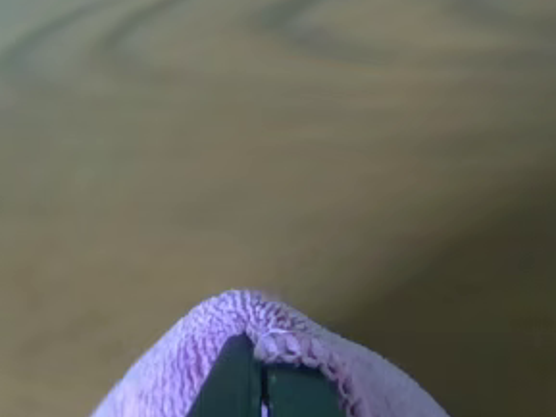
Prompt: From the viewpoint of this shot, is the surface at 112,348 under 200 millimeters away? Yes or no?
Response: no

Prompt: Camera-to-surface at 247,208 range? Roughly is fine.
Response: ~279 millimeters

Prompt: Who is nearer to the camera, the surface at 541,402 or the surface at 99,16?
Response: the surface at 541,402

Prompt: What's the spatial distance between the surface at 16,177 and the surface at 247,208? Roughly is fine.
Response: ~157 millimeters

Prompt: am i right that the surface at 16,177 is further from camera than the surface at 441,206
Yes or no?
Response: yes

